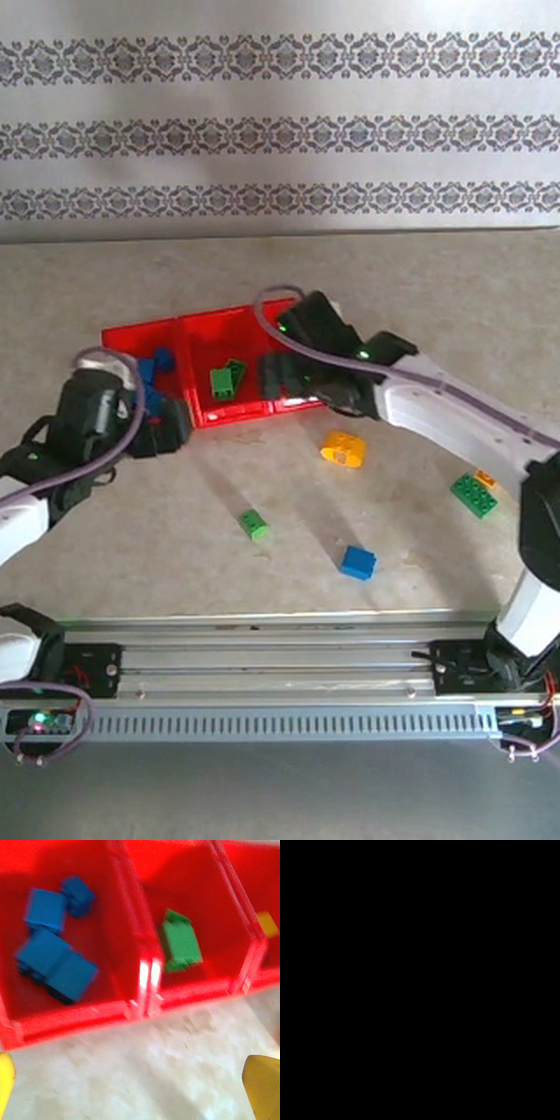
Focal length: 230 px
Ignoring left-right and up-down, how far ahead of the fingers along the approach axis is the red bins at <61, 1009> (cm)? 8.4 centimeters or so.
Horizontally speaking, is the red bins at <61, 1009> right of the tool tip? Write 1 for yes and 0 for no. 0
